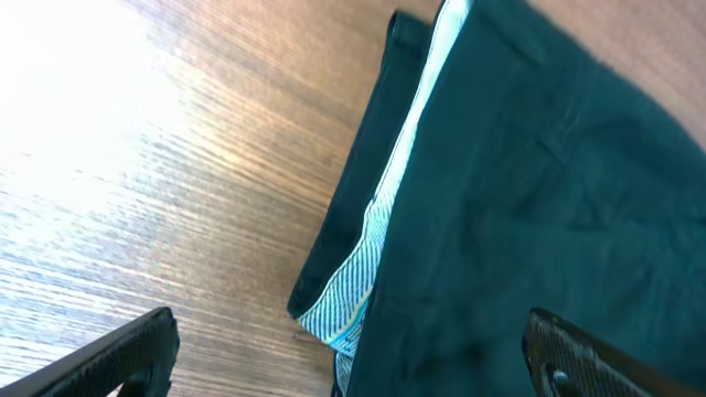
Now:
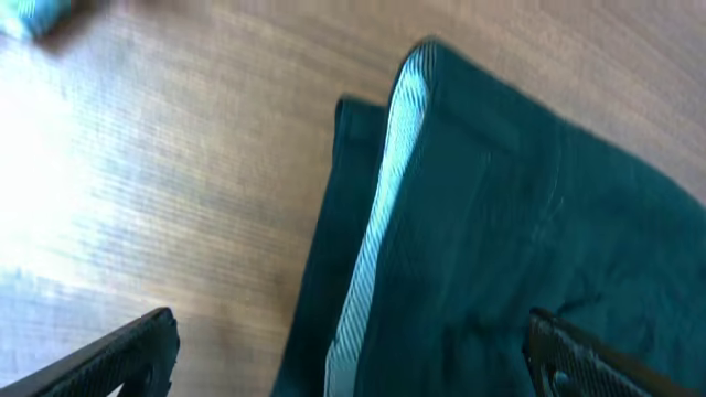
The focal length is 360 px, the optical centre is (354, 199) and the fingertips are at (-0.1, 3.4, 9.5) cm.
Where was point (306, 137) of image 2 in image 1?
[359, 48]
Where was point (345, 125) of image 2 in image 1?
[397, 30]
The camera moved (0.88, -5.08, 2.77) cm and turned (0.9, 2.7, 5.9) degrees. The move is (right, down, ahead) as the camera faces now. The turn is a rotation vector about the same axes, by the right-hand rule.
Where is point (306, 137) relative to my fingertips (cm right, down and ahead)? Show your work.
Same point in image 1: (359, 48)
Lens distortion: small
Corrected for the turn = (359, 48) rotated by (-0.9, -2.7, -5.9) degrees = (327, 56)
Parallax in y = 56 - 137 = -81 px
Pixels from centre = 56 - 199 = -143 px
Depth = (focal length · move down - pixels from centre · move ahead) / parallax = (360 · (-5.08) - (-143) · 2.77) / (-81) = (-1828.8 - (-396.11)) / (-81) = -1432.69 / (-81) = 17.7 cm
Right of the camera = (x - centre x) · depth / focal length = (306 - 354) · 17.7 / 360 = -2.4 cm
Down from the camera = (y - centre y) · depth / focal length = (137 - 199) · 17.7 / 360 = -3.0 cm
Offset = (right, down, depth) - fingertips = (-2.4, -3.0, 17.7) - (-0.1, 3.4, 9.5) = (-2.3, -6.4, 8.2) cm
Between the fingers? no
